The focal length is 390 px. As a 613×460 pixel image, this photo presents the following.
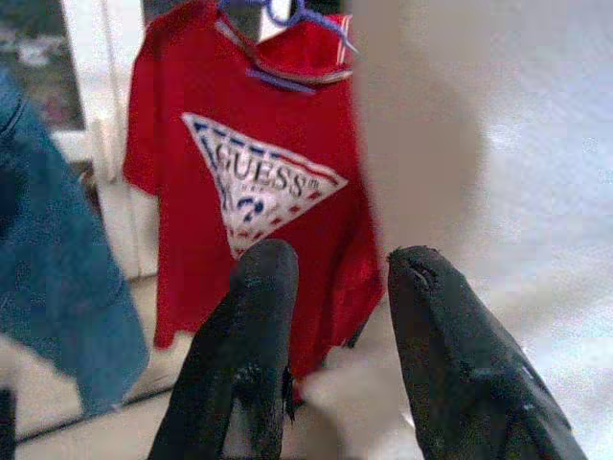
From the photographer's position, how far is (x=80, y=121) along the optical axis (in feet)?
2.98

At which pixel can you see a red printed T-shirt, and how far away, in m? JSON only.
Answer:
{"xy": [253, 182], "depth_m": 0.570}

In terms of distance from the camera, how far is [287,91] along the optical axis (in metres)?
0.48

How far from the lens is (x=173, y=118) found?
0.54 meters

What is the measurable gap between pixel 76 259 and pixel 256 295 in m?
0.36

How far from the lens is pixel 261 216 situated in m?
0.61

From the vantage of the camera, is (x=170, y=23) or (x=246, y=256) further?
(x=170, y=23)

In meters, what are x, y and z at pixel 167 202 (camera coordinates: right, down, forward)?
(-0.233, -0.047, 0.637)

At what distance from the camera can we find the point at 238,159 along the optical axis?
1.811 ft

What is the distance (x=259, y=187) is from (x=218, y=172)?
6.4cm

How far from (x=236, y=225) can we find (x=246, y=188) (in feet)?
0.25

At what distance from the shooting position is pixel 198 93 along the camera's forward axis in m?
0.51

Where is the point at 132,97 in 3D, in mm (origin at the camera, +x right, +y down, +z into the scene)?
(-244, -187, 533)

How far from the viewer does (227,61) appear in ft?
1.57

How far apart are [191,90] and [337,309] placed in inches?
16.08

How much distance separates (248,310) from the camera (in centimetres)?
7.0

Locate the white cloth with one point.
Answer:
[498,172]

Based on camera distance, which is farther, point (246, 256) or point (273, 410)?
point (246, 256)

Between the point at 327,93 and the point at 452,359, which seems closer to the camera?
the point at 452,359
